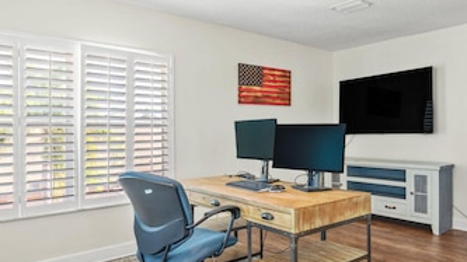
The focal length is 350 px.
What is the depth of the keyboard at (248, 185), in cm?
273.8
